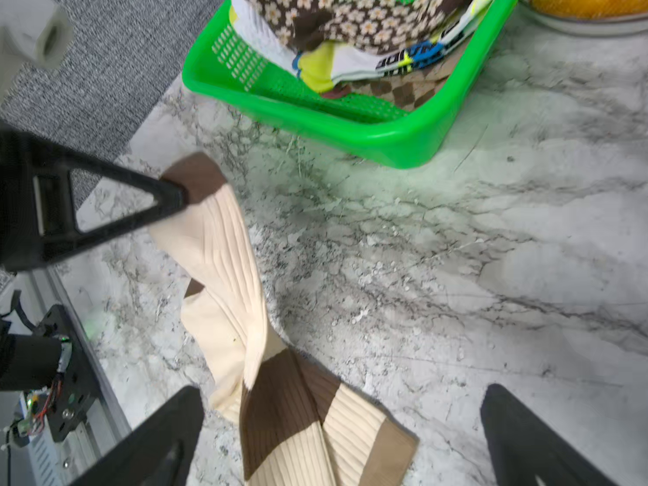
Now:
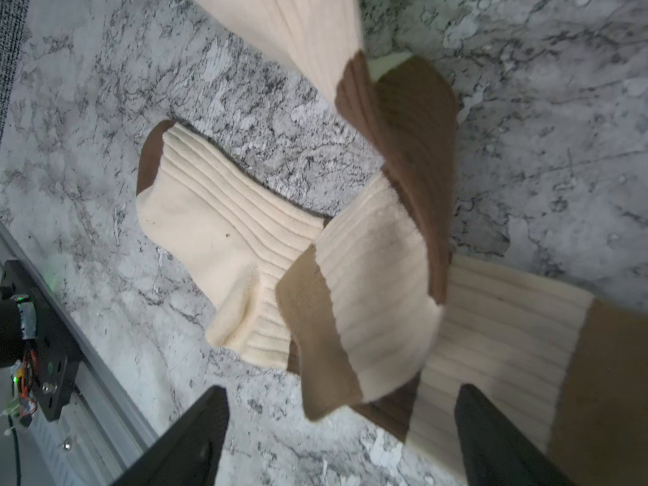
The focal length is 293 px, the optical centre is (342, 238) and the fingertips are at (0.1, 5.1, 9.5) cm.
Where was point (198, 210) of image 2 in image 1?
[221, 318]
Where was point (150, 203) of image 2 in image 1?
[191, 306]
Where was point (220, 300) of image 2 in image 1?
[219, 377]
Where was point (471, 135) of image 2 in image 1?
[360, 328]
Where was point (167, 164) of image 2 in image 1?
[210, 287]
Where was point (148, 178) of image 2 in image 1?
[195, 290]
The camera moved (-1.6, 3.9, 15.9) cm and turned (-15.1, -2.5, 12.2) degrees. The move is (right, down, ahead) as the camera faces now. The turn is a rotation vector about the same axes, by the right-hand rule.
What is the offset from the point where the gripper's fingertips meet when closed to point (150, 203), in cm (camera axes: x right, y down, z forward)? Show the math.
Match in image 1: (191, 306)
Lens distortion: small
Corrected for the turn = (191, 306) rotated by (15.1, 2.5, -12.2) degrees = (221, 255)
Shift in x = 221 - 150 = 71 px
Pixels from centre = 221 - 342 = -121 px
Depth = (focal length × move right - pixels from centre × move ahead) / shift = (293 × (-1.6) - (-121) × 15.9) / 71 = (-468.8 - (-1923.9)) / 71 = 1455.1 / 71 = 20.5 cm
Right of the camera ≈ -13.4 cm
Down from the camera ≈ -2.2 cm
Offset = (right, down, depth) - fingertips = (-13.4, -2.2, 20.5) - (0.1, 5.1, 9.5) = (-13.5, -7.3, 11.0) cm
Would closing now pinch that exact spot? no
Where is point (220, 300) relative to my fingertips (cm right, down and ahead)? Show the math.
Match in image 1: (219, 377)
Lens distortion: small, but non-square pixels can throw off triangulation
Estimated depth ≈ 18.4 cm
Right of the camera ≈ -7.6 cm
Down from the camera ≈ 3.6 cm
Offset = (right, down, depth) - fingertips = (-7.6, 3.6, 18.4) - (0.1, 5.1, 9.5) = (-7.7, -1.5, 8.9) cm
Would closing now pinch that exact spot? no
